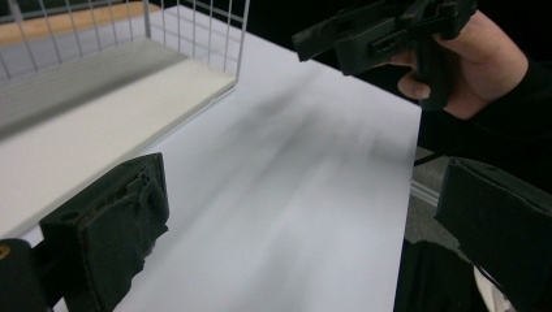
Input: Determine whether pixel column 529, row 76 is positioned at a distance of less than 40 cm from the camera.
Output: Yes.
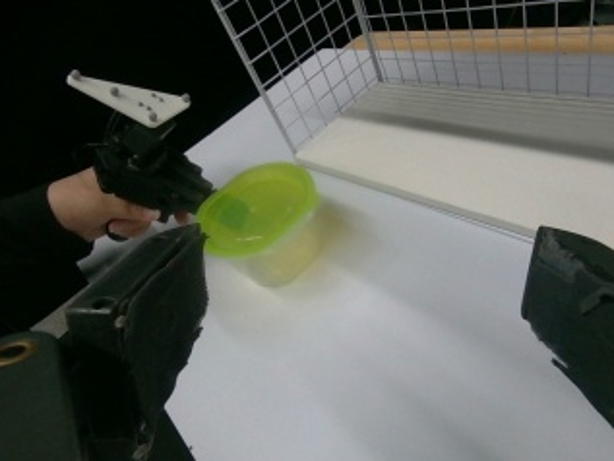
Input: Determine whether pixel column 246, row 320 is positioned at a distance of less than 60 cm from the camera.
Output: Yes.
